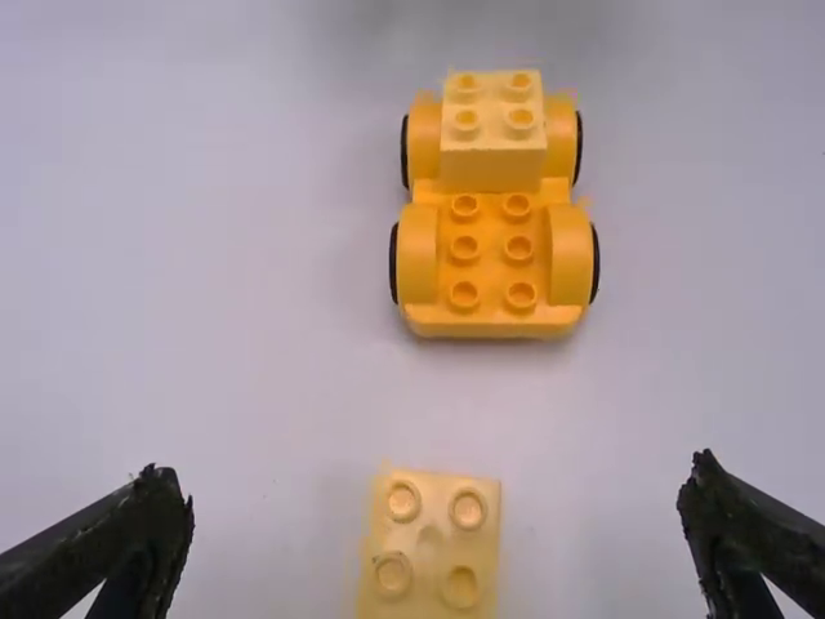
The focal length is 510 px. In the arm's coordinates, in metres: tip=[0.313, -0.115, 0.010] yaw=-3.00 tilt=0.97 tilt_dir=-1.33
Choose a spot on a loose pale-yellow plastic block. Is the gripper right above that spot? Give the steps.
Loose pale-yellow plastic block: pixel (433, 551)
Where the gripper would land: (442, 516)
Gap right in the picture: about -0.002 m
Gap up in the picture: about -0.008 m
Picture right, in the arm's axes = (cos(yaw), sin(yaw)) = (cos(-3.00), sin(-3.00)) = (-0.990, -0.141)
Picture up, in the arm's axes = (-sin(yaw), cos(yaw)) = (0.141, -0.990)
Move = gap right * picture right + gap up * picture up = -0.002 * (-0.990, -0.141) + (-0.008) * (0.141, -0.990) = (0.001, 0.008) m
New position = tip + move = (0.313, -0.115) + (0.001, 0.008) = (0.314, -0.107) m
Distance to move = sqrt(0.001^2 + 0.008^2) = 0.008 m
Lined up (within 0.02 m)? 0.008 < 0.02, so yes
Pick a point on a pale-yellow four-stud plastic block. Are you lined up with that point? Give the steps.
Pale-yellow four-stud plastic block: pixel (491, 165)
Where the gripper would land: (442, 516)
Gap right in the picture: about 0.019 m
Gap up in the picture: about 0.097 m
Picture right, in the arm's axes = (cos(yaw), sin(yaw)) = (cos(-3.00), sin(-3.00)) = (-0.990, -0.141)
Picture up, in the arm's axes = (-sin(yaw), cos(yaw)) = (0.141, -0.990)
Move = gap right * picture right + gap up * picture up = 0.019 * (-0.990, -0.141) + 0.097 * (0.141, -0.990) = (-0.005, -0.099) m
New position = tip + move = (0.313, -0.115) + (-0.005, -0.099) = (0.308, -0.214) m
Distance to move = sqrt((-0.005)^2 + (-0.099)^2) = 0.099 m
Lined up (within 0.02 m)? 0.099 >= 0.02, so no
